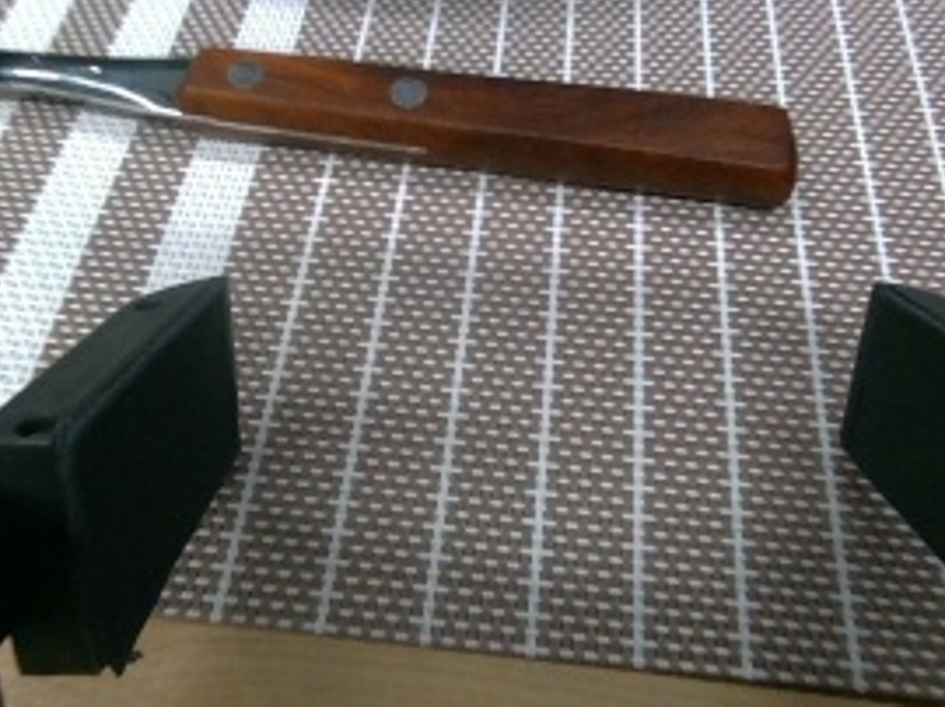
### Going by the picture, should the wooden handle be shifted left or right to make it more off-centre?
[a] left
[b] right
b

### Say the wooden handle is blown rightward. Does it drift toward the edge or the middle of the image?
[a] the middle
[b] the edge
b

